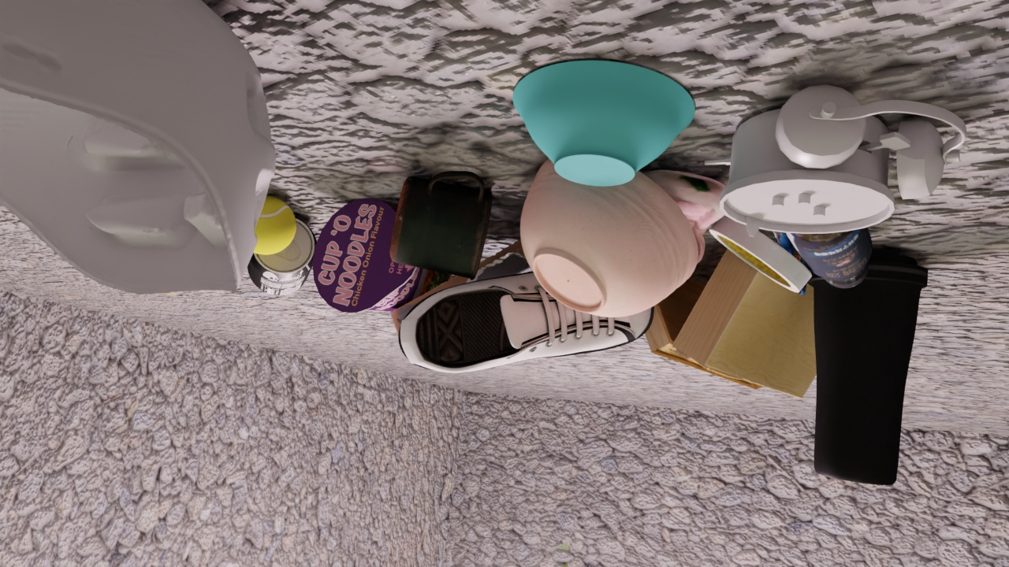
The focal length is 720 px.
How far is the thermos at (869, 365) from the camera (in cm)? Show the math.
Edge pixels: (875, 247), (839, 478)
Real span across the view ≈ 23.0 cm
Apparent span = √((875 - 839)² + (478 - 247)²) = 234 px
Distance = focal length × real span / apparent span = 720 × 23.0 / 234 = 70.8 cm
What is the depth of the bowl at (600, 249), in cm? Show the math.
Edge pixels: (520, 241), (703, 242)
Real span across the view ≈ 14.8 cm
Apparent span = √((703 - 520)² + (242 - 241)²) = 183 px
Distance = focal length × real span / apparent span = 720 × 14.8 / 183 = 58.2 cm
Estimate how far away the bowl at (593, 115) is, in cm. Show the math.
Edge pixels: (514, 106), (695, 106)
Real span across the view ≈ 12.1 cm
Apparent span = 695 - 514 = 181 px
Distance = focal length × real span / apparent span = 720 × 12.1 / 181 = 48.1 cm
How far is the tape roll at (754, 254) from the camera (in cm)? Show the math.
Edge pixels: (716, 222), (807, 283)
Real span across the view ≈ 9.7 cm
Apparent span = √((807 - 716)² + (283 - 222)²) = 110 px
Distance = focal length × real span / apparent span = 720 × 9.7 / 110 = 63.5 cm
